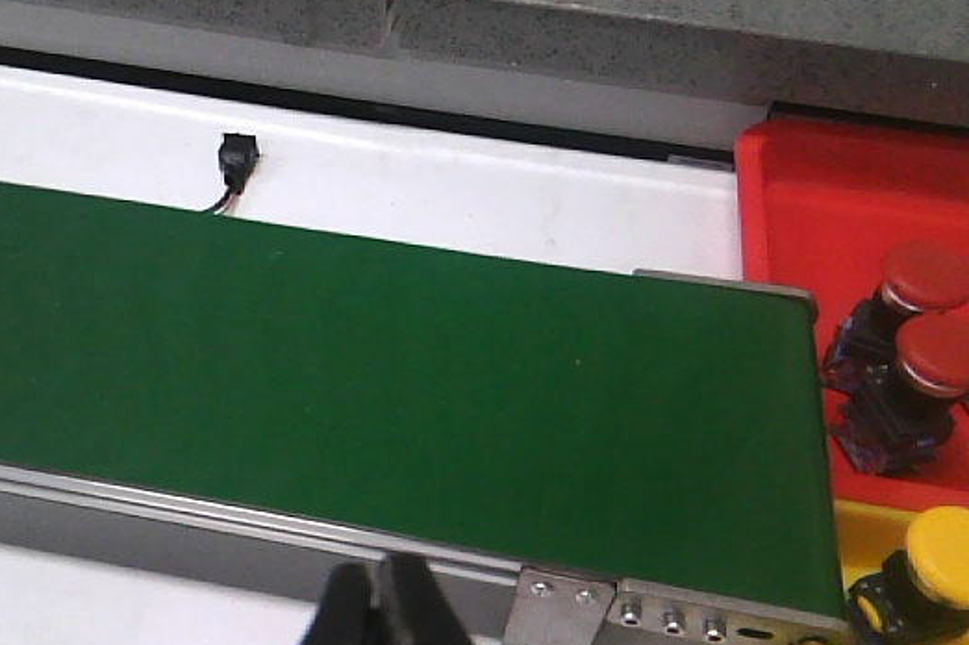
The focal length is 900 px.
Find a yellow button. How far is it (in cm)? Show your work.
Position in the image: (938, 534)
Endpoints: (937, 508), (937, 599)
Apparent span = 599 - 508 = 91 px
Real span: about 3.2 cm
Depth = focal length * real span / apparent span = 900 * 3.2 / 91 = 31.6 cm
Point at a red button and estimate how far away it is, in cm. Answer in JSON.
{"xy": [925, 275], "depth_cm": 38.8}
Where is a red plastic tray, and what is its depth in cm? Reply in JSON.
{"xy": [830, 191], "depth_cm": 52.7}
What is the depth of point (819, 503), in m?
0.332
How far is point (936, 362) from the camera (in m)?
0.359
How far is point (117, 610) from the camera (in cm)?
38.2
